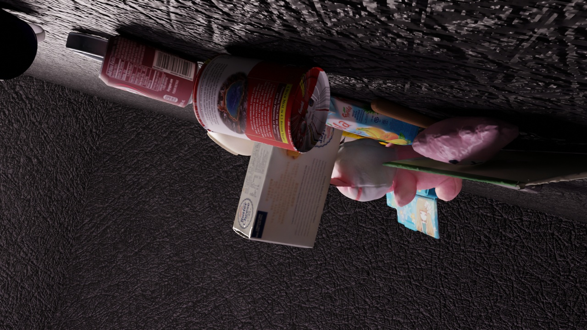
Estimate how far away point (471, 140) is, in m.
0.417
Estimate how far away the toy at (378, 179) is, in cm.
66.0
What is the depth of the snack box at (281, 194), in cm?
58.2
